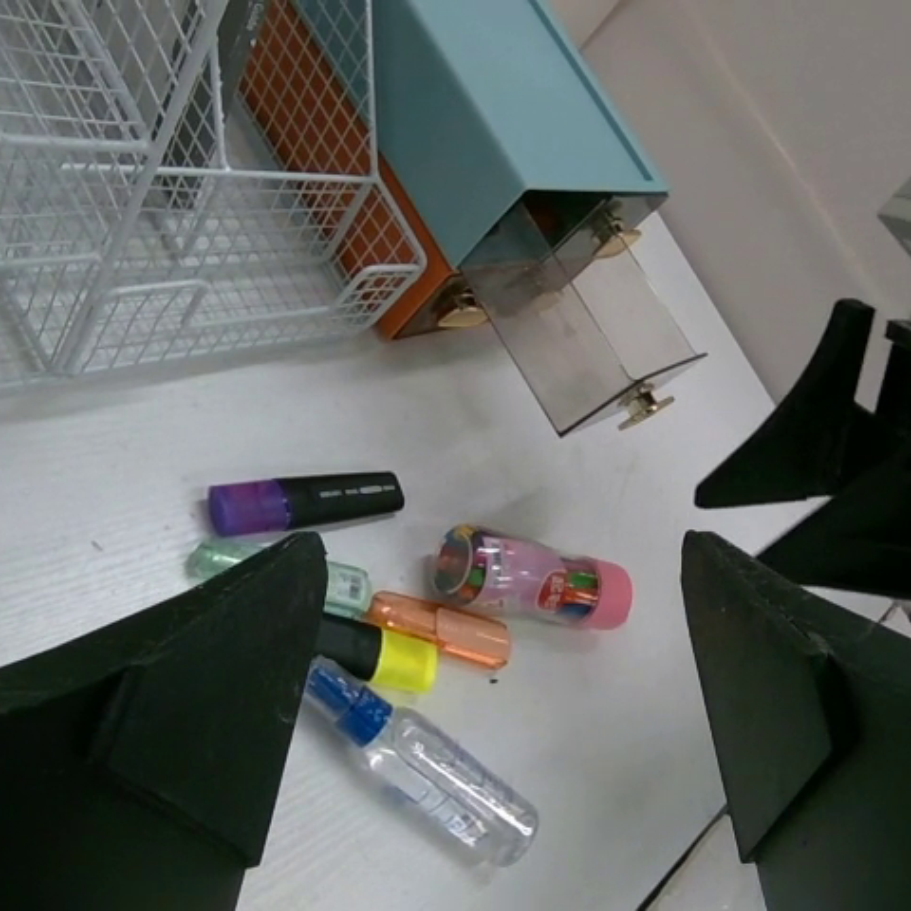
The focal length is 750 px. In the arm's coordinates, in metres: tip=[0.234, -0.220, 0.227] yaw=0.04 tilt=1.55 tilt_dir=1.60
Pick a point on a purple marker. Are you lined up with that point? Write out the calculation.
Purple marker: at (279, 503)
Spot straight below the gripper: (172, 781)
Offset right in the picture ~ 0.010 m
Offset up in the picture ~ 0.126 m
Picture right, in the arm's axes = (cos(yaw), sin(yaw)) = (cos(0.04), sin(0.04)) = (0.999, 0.040)
Picture up, in the arm's axes = (-sin(yaw), cos(yaw)) = (-0.040, 0.999)
Move = offset right * picture right + offset up * picture up = 0.010 * (0.999, 0.040) + 0.126 * (-0.040, 0.999) = (0.005, 0.126) m
New position = tip + move = (0.234, -0.220) + (0.005, 0.126) = (0.239, -0.094) m
Length of the move = sqrt(0.005**2 + 0.126**2) = 0.126 m
Lined up (within 0.02 m)? 0.126 >= 0.02, so no
